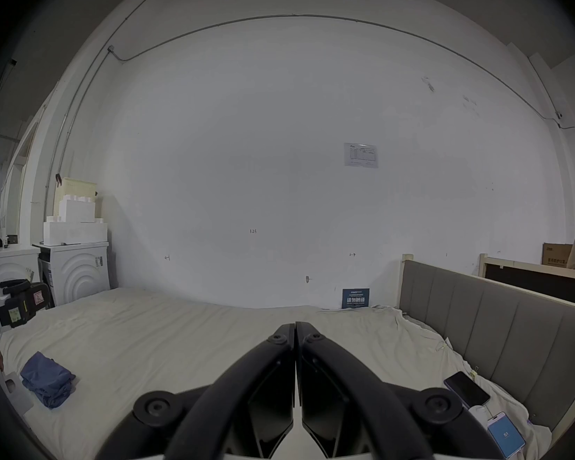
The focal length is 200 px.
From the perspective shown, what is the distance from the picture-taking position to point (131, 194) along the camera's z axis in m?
1.277

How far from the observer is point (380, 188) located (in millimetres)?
1158

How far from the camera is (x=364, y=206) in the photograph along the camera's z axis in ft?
3.817

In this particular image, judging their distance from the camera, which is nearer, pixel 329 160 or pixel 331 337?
pixel 331 337

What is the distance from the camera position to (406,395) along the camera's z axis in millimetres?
44

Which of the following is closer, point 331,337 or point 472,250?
point 331,337

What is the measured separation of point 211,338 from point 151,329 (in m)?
0.300

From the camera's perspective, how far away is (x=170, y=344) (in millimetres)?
608

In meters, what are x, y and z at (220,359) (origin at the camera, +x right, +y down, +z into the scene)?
(-0.242, 0.448, 0.574)

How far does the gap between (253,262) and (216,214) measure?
15.35 inches

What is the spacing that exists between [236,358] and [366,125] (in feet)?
4.903

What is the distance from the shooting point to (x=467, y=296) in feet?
1.558

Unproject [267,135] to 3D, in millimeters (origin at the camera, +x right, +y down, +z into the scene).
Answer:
(-139, -623, 1211)

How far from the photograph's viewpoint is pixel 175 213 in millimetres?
1241

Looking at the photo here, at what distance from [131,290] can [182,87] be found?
5.509ft

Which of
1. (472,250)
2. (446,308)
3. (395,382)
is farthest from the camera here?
(472,250)

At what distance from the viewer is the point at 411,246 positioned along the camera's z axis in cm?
113.1

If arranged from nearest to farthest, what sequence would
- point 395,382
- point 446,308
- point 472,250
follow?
point 395,382 → point 446,308 → point 472,250

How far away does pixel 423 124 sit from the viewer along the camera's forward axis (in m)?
1.133

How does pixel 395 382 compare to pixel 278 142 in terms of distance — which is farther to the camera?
pixel 278 142

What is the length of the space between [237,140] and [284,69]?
704mm

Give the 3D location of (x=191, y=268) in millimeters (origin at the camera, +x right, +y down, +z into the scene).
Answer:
(-649, 250, 1222)

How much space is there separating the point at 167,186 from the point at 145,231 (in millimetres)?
384
